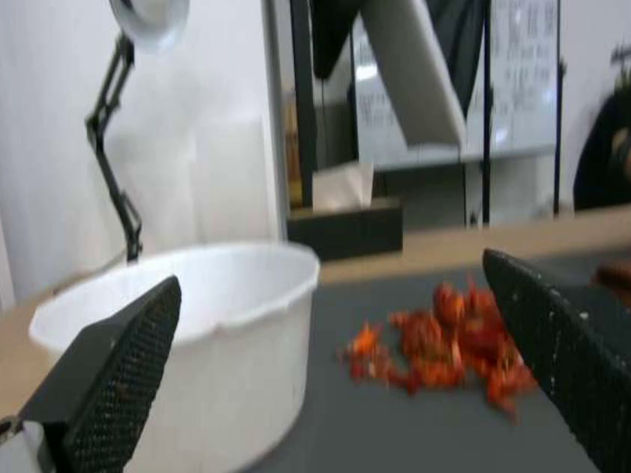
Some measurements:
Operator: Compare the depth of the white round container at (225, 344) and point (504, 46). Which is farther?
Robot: Of the white round container at (225, 344) and point (504, 46), the more remote from the camera is point (504, 46).
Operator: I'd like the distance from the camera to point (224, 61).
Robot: Along the camera's viewing axis, point (224, 61) is 81.2 cm out.
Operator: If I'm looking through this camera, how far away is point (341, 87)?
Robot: The distance from the camera to point (341, 87) is 272.9 cm.
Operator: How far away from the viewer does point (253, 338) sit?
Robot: The estimated depth of point (253, 338) from the camera is 22.7 cm.
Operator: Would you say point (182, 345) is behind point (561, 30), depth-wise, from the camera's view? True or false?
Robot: false
